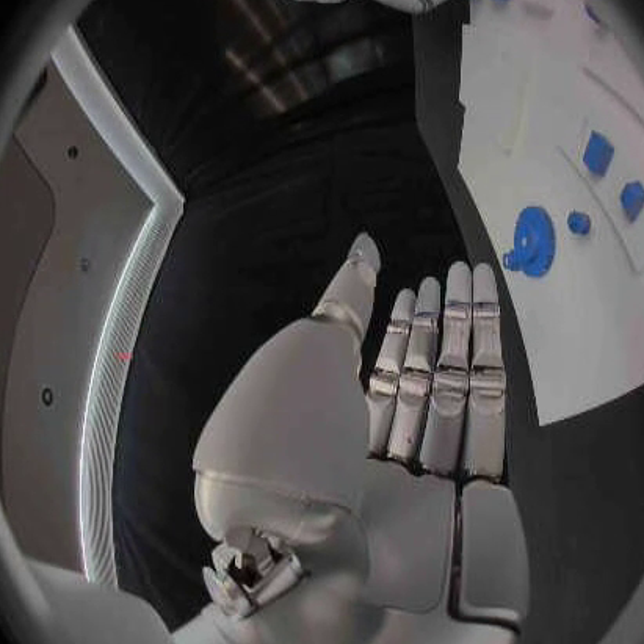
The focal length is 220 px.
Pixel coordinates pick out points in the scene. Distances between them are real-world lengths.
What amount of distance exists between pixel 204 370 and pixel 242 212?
0.68 metres

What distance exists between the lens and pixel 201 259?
1.11 meters

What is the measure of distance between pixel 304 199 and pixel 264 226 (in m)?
0.21

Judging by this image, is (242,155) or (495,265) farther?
(242,155)

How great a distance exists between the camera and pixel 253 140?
1135mm

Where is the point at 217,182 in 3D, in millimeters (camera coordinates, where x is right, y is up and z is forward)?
(-777, 814, 1349)

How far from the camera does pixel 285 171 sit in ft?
3.32

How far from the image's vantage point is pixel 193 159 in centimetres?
126.2

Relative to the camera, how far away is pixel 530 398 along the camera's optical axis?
17.5cm

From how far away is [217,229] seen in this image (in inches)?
44.56

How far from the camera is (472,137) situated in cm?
24.6

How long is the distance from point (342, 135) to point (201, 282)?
0.95m

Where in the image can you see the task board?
[564,240]

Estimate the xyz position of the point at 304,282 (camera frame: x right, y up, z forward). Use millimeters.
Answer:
(-62, 112, 757)

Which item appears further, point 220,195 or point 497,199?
point 220,195

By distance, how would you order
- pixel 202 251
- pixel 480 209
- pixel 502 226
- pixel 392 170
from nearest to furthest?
pixel 502 226
pixel 480 209
pixel 392 170
pixel 202 251

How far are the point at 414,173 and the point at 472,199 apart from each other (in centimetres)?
48.8

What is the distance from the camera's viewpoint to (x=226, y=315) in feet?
2.90
